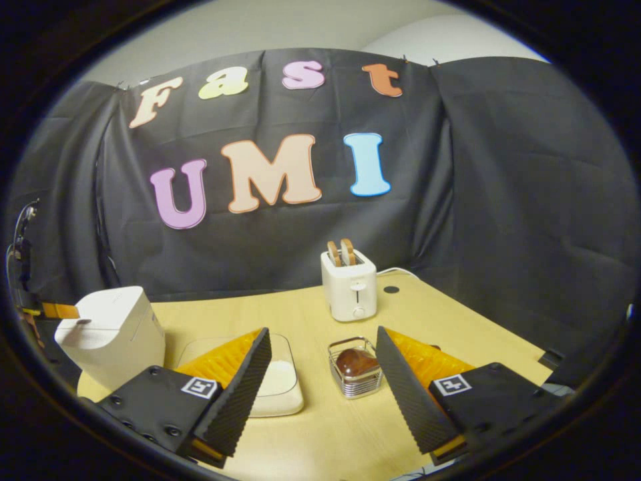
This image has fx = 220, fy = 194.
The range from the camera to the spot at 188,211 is 29 in.
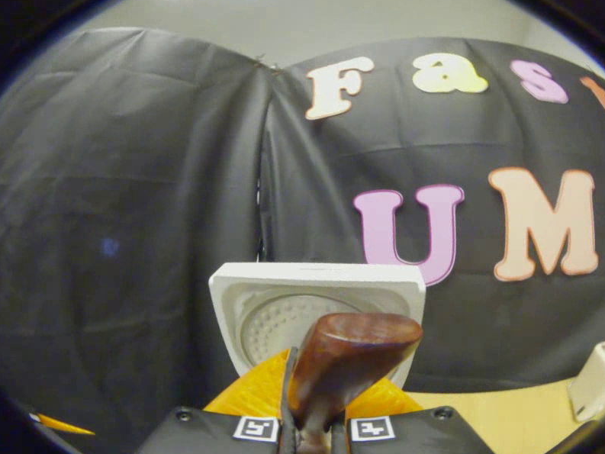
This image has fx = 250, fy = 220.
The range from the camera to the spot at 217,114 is 27 in.
